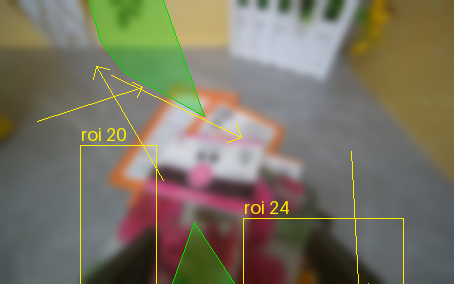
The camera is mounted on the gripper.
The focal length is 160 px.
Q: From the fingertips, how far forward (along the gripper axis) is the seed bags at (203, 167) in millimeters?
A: 75 millimeters.
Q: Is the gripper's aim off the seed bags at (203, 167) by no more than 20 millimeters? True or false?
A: False.
